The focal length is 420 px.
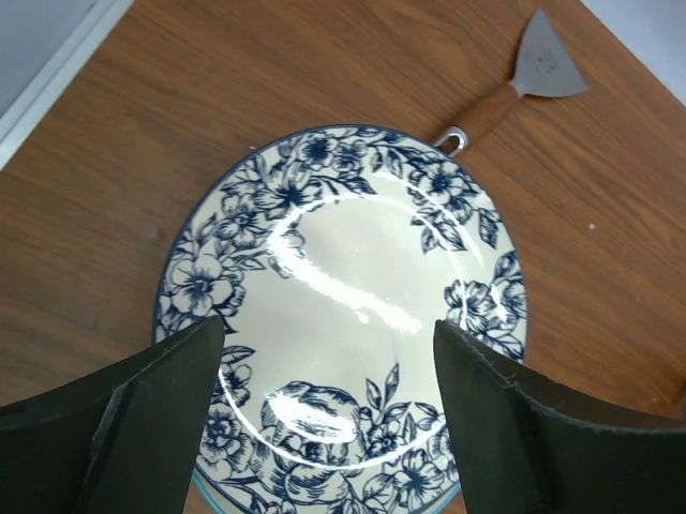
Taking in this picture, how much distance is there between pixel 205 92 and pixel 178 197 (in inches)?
2.71

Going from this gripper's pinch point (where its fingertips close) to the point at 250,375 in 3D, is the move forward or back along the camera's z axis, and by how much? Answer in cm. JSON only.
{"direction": "forward", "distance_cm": 6.3}

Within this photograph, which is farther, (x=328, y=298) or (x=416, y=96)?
(x=416, y=96)

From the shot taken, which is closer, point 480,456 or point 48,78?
point 480,456

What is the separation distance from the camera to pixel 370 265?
24.2 centimetres

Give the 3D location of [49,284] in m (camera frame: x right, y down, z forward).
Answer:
(-0.156, 0.012, 0.215)

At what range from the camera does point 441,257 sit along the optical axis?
10.17 inches

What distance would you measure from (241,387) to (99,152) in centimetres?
15.2

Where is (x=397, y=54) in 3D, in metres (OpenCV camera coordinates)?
(0.036, -0.157, 0.316)

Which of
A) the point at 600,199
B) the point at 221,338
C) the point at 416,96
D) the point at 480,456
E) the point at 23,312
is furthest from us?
the point at 600,199

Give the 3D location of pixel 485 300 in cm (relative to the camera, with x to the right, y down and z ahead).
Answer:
(8.6, 2.5, 26.6)

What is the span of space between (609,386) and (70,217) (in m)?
0.429

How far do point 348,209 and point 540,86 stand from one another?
24.7cm

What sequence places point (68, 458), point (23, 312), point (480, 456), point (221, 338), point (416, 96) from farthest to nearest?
point (416, 96), point (23, 312), point (221, 338), point (480, 456), point (68, 458)

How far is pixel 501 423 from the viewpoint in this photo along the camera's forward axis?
3.30 inches

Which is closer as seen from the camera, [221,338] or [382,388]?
[221,338]

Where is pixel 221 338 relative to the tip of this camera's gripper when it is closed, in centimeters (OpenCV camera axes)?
(-3.6, 0.3, -0.4)

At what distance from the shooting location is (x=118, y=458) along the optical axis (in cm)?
7.9

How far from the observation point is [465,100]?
0.337 meters

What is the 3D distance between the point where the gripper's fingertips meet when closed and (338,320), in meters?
0.084

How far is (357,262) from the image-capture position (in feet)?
0.782

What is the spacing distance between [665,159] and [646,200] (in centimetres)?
6.1

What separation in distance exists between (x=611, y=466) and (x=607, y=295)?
1.268ft

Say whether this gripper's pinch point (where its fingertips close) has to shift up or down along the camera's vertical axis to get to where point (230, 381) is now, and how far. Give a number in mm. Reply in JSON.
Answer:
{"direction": "down", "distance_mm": 36}

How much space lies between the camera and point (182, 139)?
249 mm

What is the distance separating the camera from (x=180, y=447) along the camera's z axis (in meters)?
0.109

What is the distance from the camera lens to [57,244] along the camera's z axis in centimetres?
21.8
